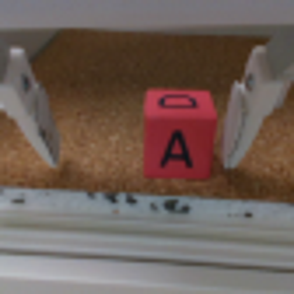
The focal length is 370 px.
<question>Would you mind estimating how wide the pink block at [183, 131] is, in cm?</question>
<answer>3.2 centimetres</answer>
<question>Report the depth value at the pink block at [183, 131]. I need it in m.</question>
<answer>0.178 metres</answer>
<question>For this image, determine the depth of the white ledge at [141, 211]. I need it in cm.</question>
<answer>18.9 centimetres</answer>
